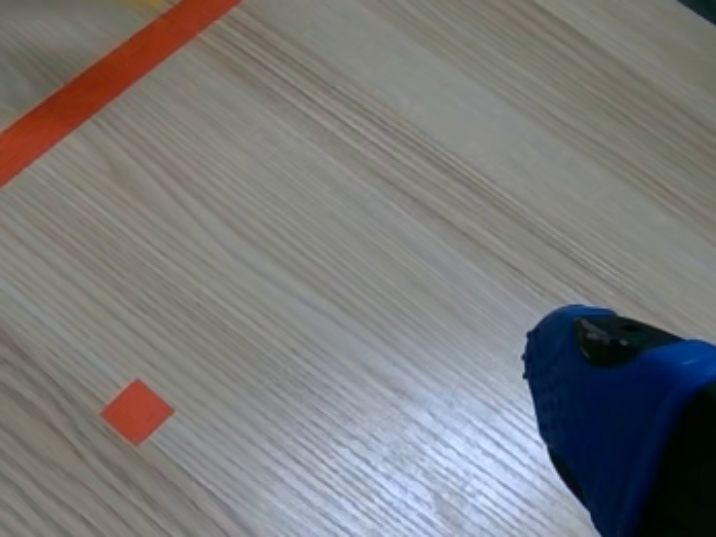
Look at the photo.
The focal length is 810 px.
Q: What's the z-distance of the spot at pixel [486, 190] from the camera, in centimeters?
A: ~40.0 cm
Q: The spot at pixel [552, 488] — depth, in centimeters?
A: ~33.2 cm
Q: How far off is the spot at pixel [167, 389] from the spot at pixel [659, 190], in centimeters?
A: ~27.4 cm
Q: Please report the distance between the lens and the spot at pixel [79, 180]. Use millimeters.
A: ~340 mm
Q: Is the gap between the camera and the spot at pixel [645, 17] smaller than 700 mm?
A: Yes
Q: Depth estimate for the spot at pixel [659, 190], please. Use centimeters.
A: ~43.3 cm
